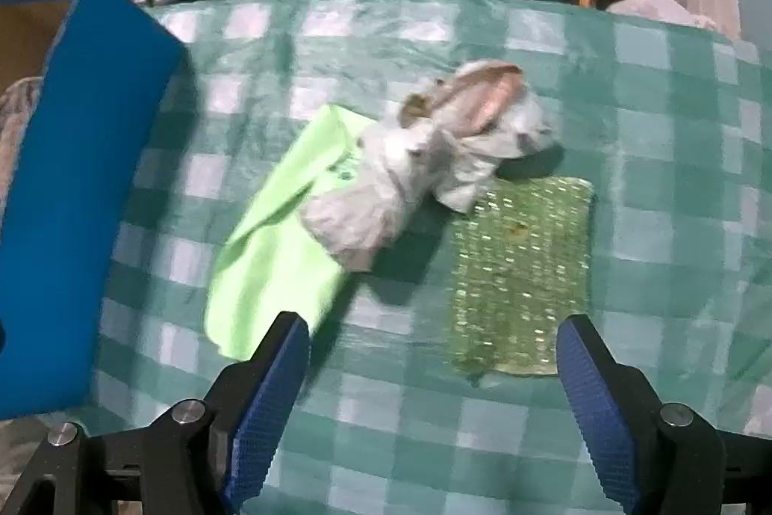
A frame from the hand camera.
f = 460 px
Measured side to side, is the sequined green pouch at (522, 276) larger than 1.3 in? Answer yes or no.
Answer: Yes.
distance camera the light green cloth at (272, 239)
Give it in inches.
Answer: 10.6
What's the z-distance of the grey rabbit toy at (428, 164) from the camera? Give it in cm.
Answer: 23.0
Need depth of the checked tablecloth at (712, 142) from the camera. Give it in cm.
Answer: 24.1
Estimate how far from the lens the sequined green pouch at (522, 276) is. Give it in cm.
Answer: 23.4
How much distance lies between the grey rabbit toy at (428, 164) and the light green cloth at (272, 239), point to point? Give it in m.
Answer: 0.111
